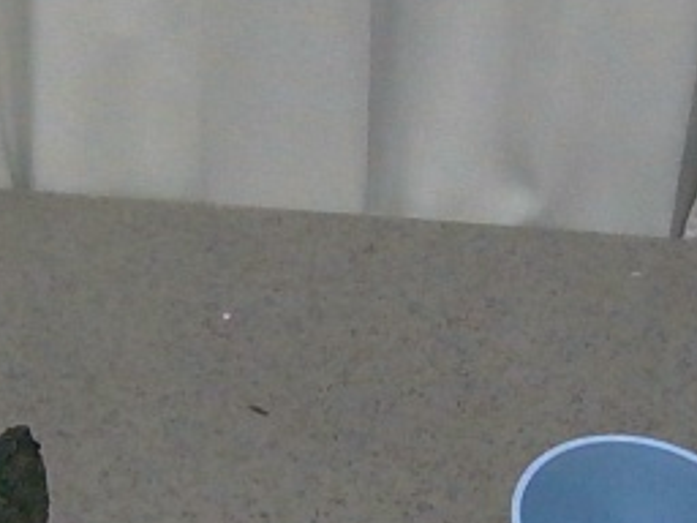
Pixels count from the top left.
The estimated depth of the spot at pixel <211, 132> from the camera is 634 mm.
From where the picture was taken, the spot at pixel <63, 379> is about 526 mm away.
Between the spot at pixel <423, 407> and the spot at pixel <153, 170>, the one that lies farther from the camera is the spot at pixel <153, 170>.
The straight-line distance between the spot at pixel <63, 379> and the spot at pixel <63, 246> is 117 mm.
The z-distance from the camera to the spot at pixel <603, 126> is 610 mm.
